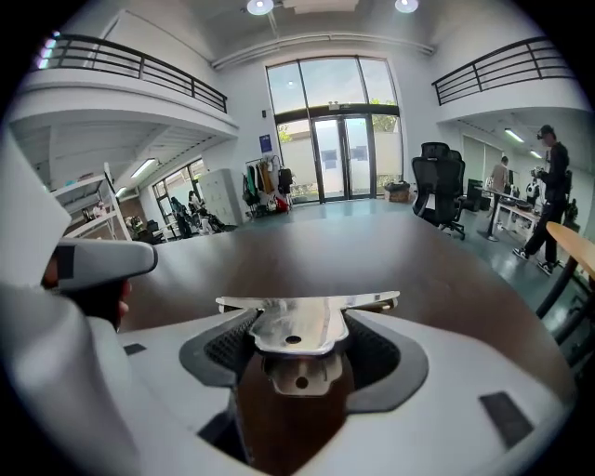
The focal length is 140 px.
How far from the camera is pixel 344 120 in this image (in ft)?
10.251

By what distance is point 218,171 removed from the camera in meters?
3.335

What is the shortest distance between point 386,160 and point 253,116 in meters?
4.009

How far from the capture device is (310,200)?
4.294 meters

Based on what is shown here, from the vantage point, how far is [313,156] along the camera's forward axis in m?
3.679

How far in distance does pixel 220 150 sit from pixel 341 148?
3.550 meters

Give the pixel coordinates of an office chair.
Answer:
(447, 181)

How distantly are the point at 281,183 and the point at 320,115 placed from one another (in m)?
2.256

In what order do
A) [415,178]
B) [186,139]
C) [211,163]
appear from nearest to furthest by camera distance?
[415,178]
[186,139]
[211,163]

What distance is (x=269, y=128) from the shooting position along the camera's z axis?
3.155 metres

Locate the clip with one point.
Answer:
[298, 328]

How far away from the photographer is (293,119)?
10.513 feet

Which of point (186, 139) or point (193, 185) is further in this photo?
point (193, 185)

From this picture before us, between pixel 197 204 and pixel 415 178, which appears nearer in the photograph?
pixel 415 178

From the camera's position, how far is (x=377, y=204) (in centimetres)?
348.5

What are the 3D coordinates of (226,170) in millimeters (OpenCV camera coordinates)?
(-2129, -2020, 3535)

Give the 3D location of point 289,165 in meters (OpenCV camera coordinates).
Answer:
(-0.311, -2.206, 3.855)

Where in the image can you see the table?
[354,250]

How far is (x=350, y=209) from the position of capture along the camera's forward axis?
10.968 feet

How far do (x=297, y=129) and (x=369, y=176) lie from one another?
2.525 metres
